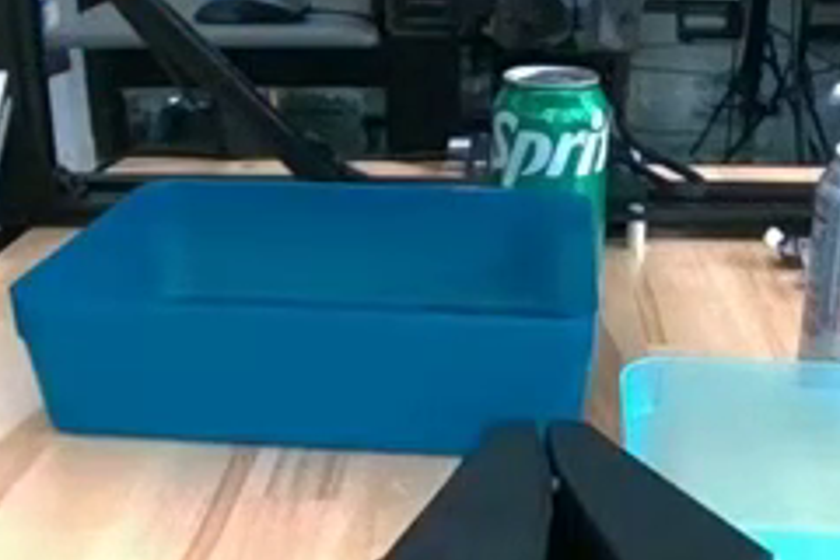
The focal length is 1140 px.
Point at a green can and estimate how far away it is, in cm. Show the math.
Location: (551, 134)
Endpoints: (495, 145), (610, 145)
Size in the image = 610 - 495 = 115 px
True size ≈ 6.4 cm
Distance = focal length * true size / size in the image = 1140 * 6.4 / 115 = 63.4 cm
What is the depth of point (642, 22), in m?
0.58
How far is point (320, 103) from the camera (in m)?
1.28
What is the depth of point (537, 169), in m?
0.63
